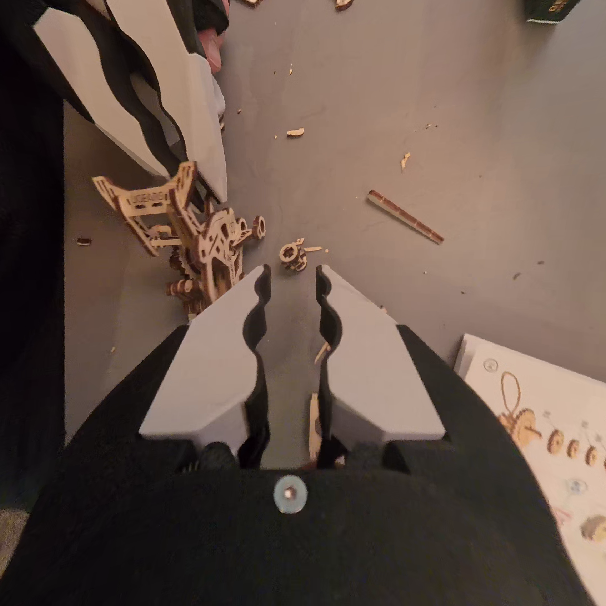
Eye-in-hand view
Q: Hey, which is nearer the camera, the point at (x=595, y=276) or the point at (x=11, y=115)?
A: the point at (x=595, y=276)
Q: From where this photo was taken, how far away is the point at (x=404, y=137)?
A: roughly 18.5 centimeters
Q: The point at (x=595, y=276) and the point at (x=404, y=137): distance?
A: roughly 13.4 centimeters
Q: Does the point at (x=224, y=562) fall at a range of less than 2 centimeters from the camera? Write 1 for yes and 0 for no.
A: 0
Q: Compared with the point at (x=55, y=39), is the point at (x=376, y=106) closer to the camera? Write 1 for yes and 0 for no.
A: 0
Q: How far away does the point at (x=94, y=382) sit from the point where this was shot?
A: roughly 19.2 centimeters
